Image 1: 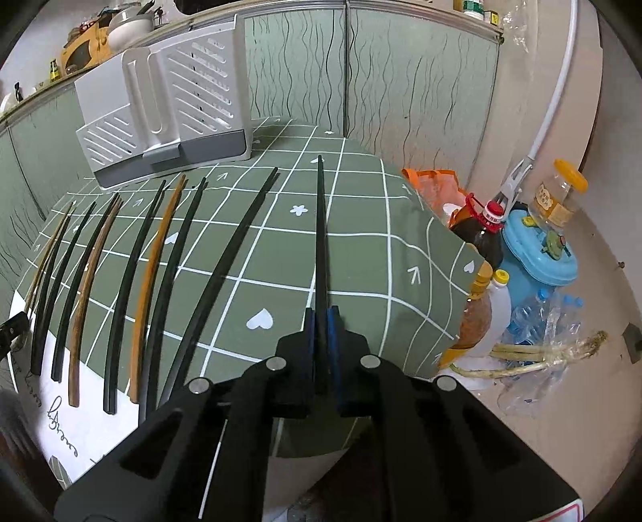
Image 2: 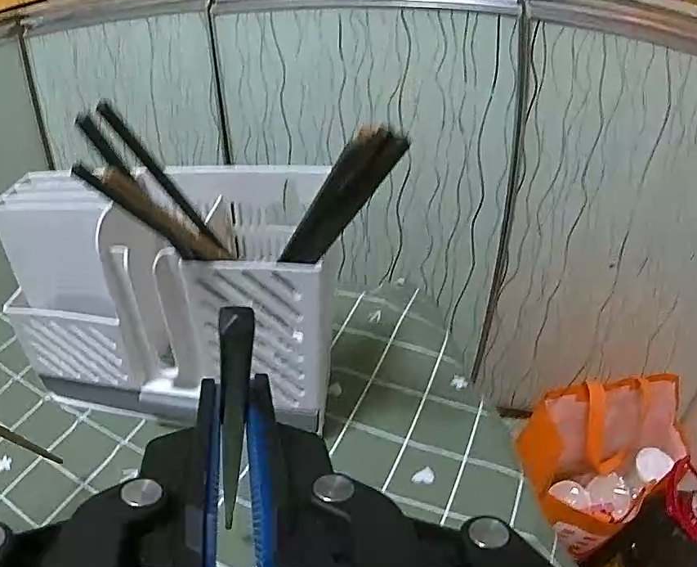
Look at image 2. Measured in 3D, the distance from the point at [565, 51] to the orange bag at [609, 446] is 516 millimeters.
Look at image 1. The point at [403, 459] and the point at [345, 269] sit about 125 millimeters from each other.
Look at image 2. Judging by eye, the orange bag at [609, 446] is 620 millimeters from the camera.
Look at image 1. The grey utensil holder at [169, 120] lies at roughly 214 millimeters from the camera.
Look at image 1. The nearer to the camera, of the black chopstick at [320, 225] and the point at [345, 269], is the point at [345, 269].
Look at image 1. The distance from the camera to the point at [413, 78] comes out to 493 millimeters.
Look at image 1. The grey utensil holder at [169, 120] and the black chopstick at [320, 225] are 221 millimeters apart.
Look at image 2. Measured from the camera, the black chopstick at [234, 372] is 111 millimeters away.
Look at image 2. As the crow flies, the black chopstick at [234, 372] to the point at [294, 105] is 660 millimeters.
